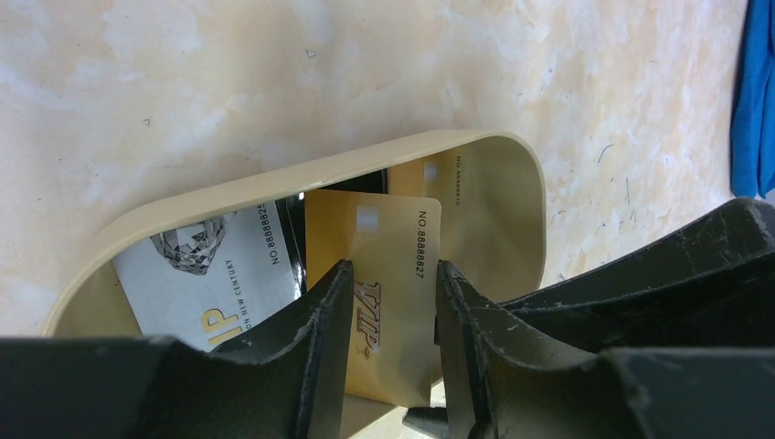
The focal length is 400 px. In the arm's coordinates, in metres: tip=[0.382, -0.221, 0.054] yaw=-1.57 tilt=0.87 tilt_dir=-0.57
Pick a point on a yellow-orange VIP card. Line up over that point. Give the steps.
Yellow-orange VIP card: pixel (375, 229)
Where the gripper would land: (393, 270)
Offset right in the image ≈ -0.007 m
Offset up in the image ≈ 0.016 m
Image right, in the arm's axes = (cos(yaw), sin(yaw)) = (cos(-1.57), sin(-1.57)) = (0.001, -1.000)
Image up, in the arm's axes = (-sin(yaw), cos(yaw)) = (1.000, 0.001)
Move = offset right * image right + offset up * image up = -0.007 * (0.001, -1.000) + 0.016 * (1.000, 0.001) = (0.016, 0.007) m
Target = tip + move = (0.382, -0.221) + (0.016, 0.007) = (0.398, -0.214) m
Length of the move = sqrt(0.016^2 + 0.007^2) = 0.017 m
Lined up to begin with (within 0.02 m)? 0.017 < 0.02, so yes
